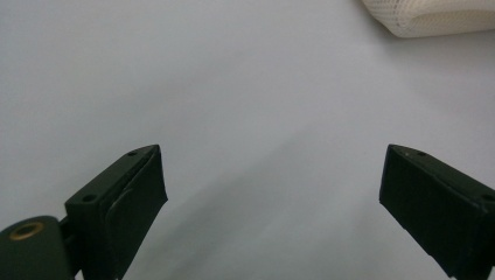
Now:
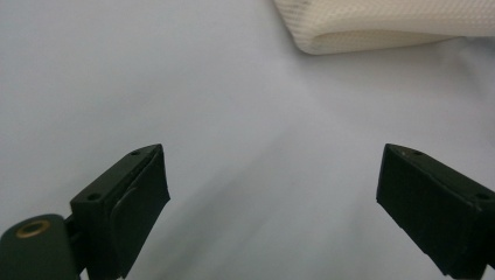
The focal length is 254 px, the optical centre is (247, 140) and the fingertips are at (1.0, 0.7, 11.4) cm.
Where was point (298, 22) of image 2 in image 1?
[397, 3]
